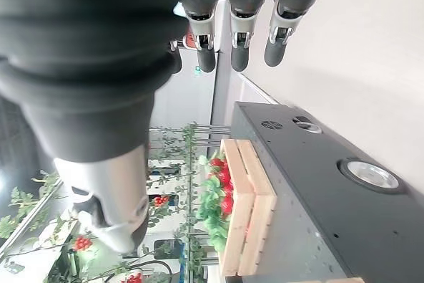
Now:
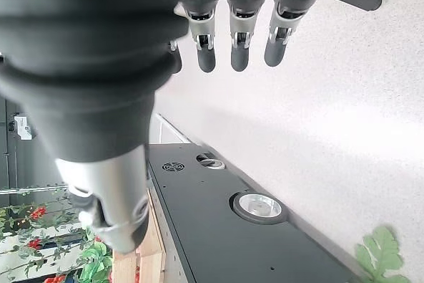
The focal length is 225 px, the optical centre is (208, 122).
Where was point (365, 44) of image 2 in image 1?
out of view
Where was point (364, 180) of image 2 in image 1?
out of view
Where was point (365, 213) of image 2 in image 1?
out of view
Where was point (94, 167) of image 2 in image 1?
on the gripper
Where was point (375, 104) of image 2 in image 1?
out of view
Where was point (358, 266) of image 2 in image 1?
out of view
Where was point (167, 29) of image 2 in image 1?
on the gripper
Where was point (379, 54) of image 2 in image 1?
out of view
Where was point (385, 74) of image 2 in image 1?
out of view
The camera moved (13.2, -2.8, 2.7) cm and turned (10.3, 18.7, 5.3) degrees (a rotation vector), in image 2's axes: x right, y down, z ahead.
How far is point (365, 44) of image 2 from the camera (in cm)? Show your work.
Match in image 1: out of view, so can't triangulate
Depth: about 53.2 cm
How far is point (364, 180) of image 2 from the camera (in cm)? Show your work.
Match in image 1: out of view, so can't triangulate
Depth: about 53.3 cm
